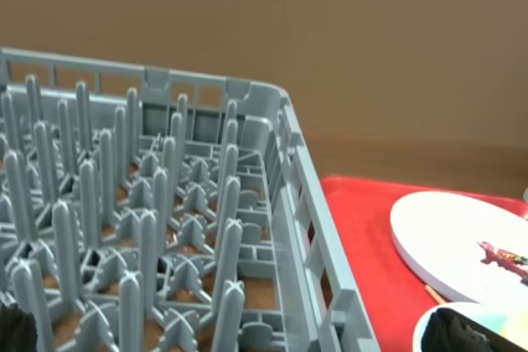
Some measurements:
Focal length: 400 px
What is the depth value of the white plate at (443, 220) (centimetres)? Digits only.

44.1

Is the white plate at (443, 220) to the gripper's left or to its right?

right

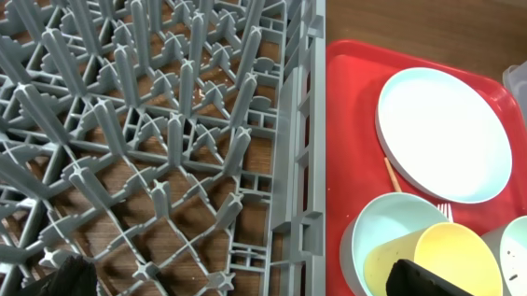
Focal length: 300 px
What is the depth value of the chopstick (centimetres)? Digits only.

35.2

Is the white plate at (443, 139) to the gripper's left or to its right?

right

